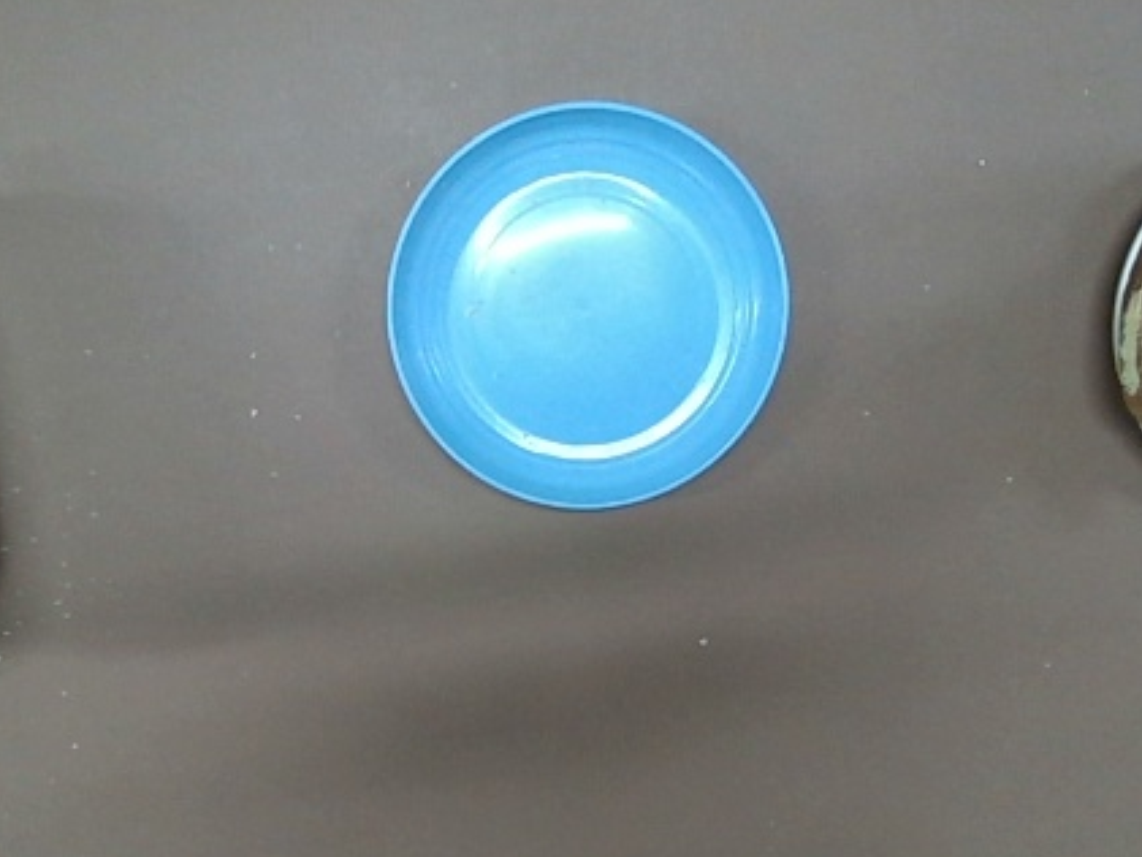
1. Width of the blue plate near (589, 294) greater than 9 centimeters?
yes
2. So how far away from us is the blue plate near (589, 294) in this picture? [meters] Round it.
0.53
